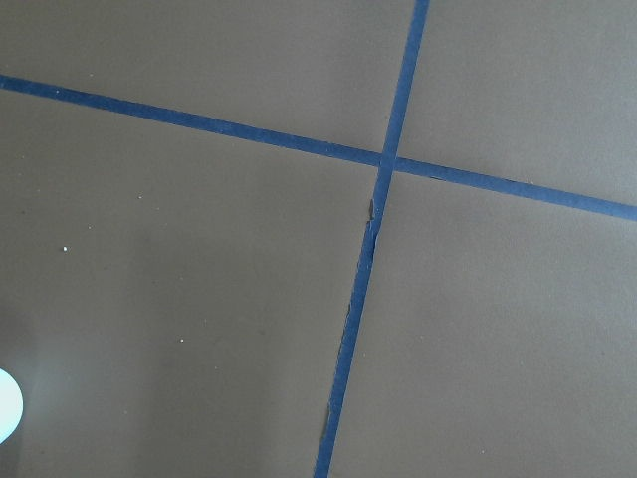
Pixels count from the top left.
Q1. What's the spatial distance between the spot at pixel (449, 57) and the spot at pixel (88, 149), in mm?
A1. 270 millimetres.

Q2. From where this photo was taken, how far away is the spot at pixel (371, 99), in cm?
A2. 33.2 centimetres.

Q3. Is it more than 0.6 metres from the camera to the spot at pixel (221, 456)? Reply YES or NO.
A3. NO.

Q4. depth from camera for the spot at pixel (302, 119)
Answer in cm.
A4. 33.2 centimetres.

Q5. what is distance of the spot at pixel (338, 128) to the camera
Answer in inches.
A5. 13.1 inches.

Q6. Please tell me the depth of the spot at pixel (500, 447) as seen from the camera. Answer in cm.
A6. 32.6 centimetres.

